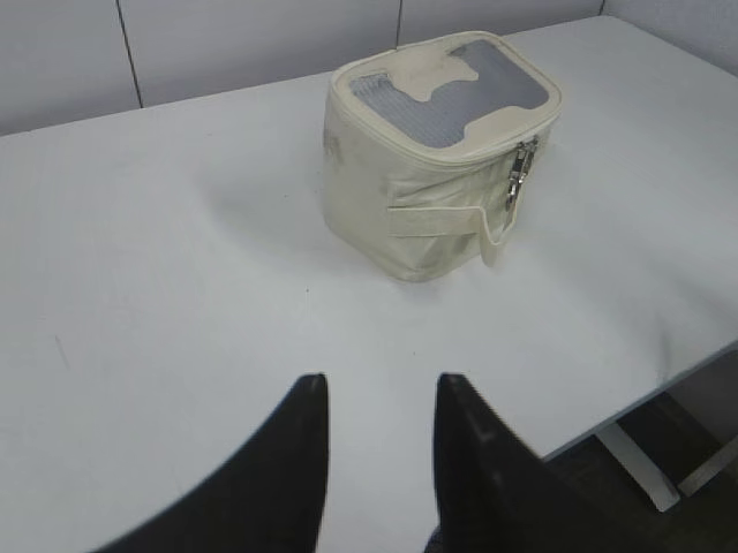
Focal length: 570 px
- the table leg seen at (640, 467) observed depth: 104.5 cm.
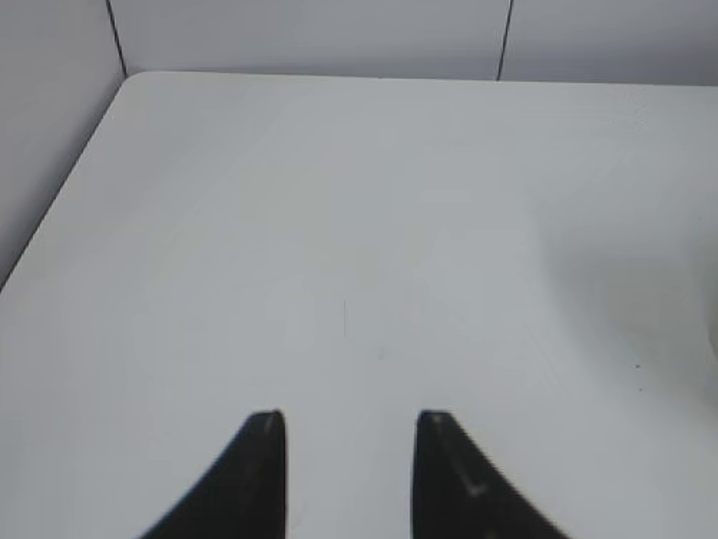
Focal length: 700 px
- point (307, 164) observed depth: 58.0 cm.
